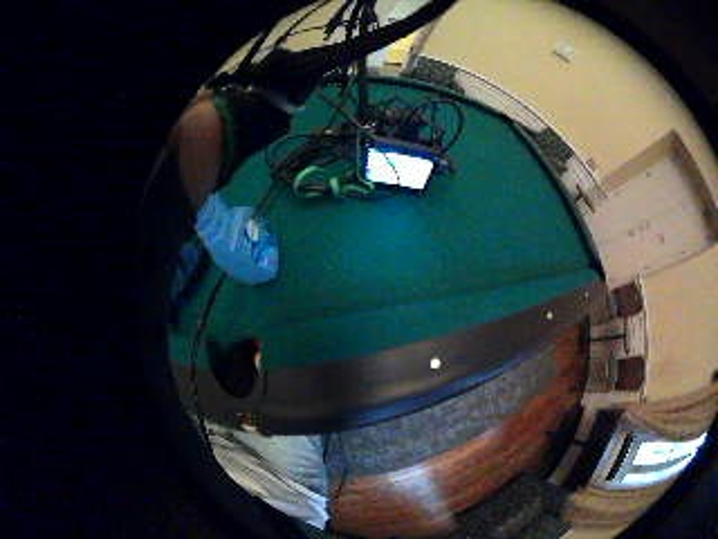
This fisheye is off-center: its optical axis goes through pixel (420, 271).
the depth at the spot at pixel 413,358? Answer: 8.5 in
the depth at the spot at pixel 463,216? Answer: 14.3 in
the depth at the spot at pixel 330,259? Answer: 9.9 in
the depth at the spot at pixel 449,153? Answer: 17.6 in
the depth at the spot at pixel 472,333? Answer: 9.9 in
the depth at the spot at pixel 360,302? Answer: 9.7 in
